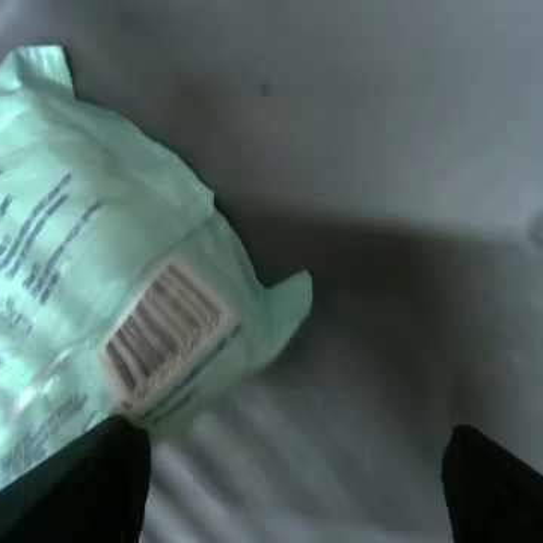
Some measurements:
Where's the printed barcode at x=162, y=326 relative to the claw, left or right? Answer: left
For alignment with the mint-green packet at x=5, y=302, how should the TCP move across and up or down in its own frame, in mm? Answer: left: 55, then up: 25
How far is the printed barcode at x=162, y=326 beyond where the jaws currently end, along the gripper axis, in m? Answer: 0.006
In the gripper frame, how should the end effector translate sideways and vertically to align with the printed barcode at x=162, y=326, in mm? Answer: left: 23, then up: 24
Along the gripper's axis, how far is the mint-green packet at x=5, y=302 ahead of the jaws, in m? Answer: 0.011
